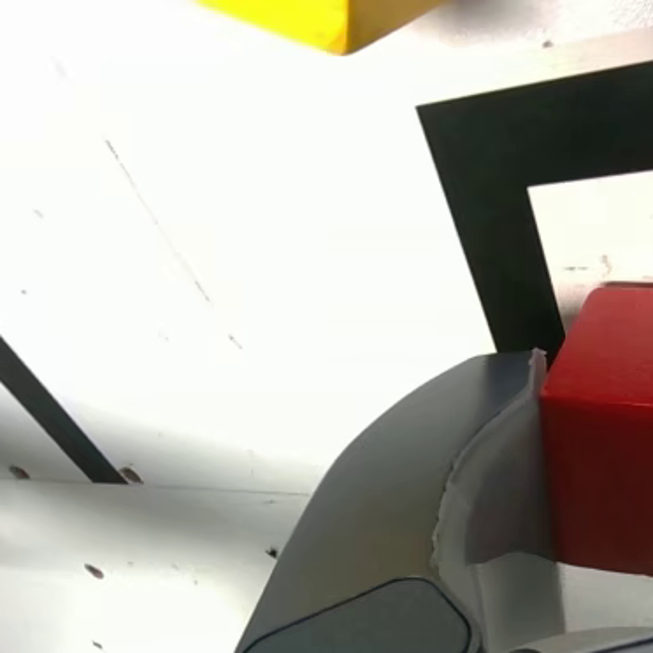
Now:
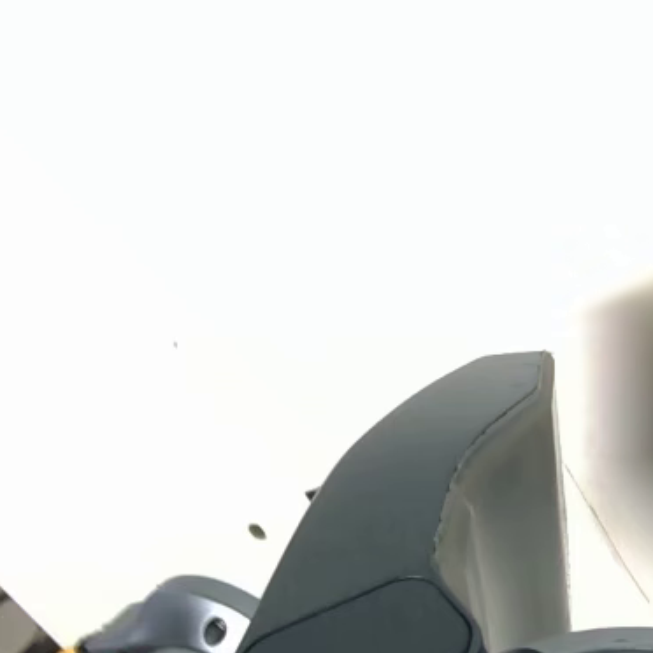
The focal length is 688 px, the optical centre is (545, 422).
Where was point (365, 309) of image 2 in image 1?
out of view
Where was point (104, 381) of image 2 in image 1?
out of view
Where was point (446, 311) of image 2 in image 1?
out of view
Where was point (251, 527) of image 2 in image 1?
out of view
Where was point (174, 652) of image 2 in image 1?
out of view
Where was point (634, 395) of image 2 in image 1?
out of view
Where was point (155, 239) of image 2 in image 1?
out of view
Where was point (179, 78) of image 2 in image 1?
out of view
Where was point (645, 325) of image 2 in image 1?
out of view
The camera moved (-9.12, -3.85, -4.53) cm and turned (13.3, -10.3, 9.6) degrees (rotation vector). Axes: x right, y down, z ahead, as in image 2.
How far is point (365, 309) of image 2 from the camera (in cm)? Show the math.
In image 1: out of view, so can't triangulate
Depth by eye ≈ 21.2 cm
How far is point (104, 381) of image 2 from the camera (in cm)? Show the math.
In image 1: out of view, so can't triangulate
Depth by eye ≈ 27.1 cm
